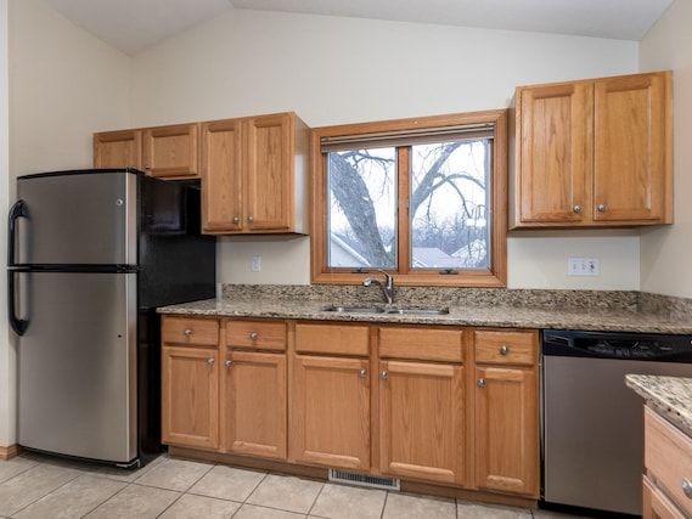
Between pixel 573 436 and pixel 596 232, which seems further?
pixel 596 232

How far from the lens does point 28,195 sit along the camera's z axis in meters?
2.15

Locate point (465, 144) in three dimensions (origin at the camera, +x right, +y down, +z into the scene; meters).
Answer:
(0.79, -0.77, 2.37)

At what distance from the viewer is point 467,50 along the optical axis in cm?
232

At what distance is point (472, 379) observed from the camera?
1735 millimetres

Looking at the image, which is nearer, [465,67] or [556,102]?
[556,102]

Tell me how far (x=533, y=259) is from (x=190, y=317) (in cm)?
213

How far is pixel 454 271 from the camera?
2.36m

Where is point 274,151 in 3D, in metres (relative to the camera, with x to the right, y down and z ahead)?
(-0.46, -0.70, 2.32)

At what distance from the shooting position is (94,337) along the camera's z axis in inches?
80.4

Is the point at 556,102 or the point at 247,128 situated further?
the point at 247,128

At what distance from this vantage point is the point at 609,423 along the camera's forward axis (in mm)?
1583

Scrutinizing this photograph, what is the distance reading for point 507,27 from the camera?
2.23m

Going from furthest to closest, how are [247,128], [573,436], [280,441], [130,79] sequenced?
[130,79] → [247,128] → [280,441] → [573,436]

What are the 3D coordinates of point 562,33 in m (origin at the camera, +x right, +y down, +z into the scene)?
(1.32, -1.38, 2.17)

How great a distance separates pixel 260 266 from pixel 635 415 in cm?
232

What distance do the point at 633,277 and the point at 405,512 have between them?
6.01ft

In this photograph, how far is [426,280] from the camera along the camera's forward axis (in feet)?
7.80

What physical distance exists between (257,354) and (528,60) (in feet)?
8.01

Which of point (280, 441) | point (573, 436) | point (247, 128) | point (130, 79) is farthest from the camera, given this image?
point (130, 79)

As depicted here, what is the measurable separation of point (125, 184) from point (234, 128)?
77 cm

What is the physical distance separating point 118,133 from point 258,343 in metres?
1.95

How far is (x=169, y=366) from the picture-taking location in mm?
2175
